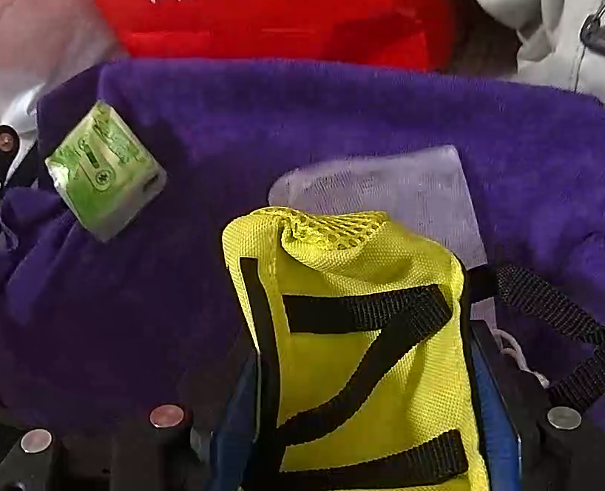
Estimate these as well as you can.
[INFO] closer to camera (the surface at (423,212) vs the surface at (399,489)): The surface at (399,489).
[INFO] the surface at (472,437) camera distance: 93 millimeters.
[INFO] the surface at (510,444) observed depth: 71 millimeters.
